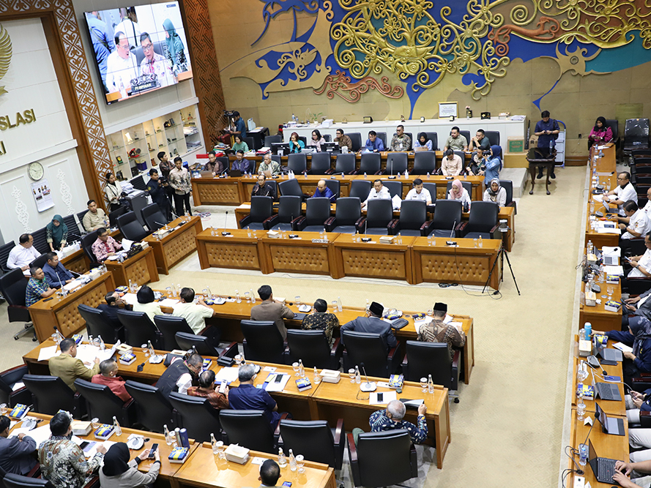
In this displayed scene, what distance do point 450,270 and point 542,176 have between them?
239 inches

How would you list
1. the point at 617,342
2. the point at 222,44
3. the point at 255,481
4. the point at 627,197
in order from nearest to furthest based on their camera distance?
1. the point at 255,481
2. the point at 617,342
3. the point at 627,197
4. the point at 222,44

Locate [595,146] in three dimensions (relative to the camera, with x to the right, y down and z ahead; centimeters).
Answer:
(616, -222, 1296)

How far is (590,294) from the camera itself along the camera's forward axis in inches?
267

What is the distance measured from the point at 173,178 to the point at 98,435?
7.96m

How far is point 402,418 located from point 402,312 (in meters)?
2.15

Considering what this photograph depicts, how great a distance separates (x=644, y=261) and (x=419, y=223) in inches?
146

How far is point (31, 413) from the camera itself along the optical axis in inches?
246

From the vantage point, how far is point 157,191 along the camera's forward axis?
1256cm

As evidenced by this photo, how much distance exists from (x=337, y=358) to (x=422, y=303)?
2380 millimetres

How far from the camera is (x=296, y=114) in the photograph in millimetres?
16843

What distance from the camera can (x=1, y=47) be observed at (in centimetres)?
1103

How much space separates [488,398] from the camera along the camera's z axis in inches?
254

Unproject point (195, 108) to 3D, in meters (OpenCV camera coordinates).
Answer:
(-3.82, -4.00, 16.93)

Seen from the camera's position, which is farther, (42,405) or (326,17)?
(326,17)

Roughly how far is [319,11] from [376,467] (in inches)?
527

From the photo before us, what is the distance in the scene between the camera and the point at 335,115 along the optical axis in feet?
53.8

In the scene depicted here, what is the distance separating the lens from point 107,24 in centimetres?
1329

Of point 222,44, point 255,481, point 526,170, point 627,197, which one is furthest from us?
point 222,44

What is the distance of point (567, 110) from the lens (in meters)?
14.0

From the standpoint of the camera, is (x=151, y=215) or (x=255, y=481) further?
(x=151, y=215)

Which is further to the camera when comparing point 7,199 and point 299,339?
point 7,199

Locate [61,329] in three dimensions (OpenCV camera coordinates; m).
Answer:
(-4.00, 1.30, 8.71)
